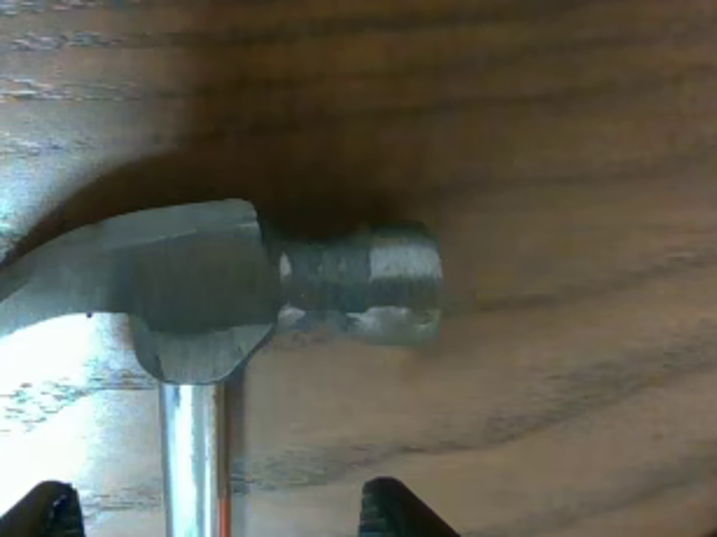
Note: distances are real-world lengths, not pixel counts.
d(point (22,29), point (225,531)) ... 3.4 in
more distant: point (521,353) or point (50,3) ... Point (521,353)
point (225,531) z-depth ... 4.9 in
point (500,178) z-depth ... 4.2 in
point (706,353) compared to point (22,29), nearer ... Point (22,29)
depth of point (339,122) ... 3.9 in
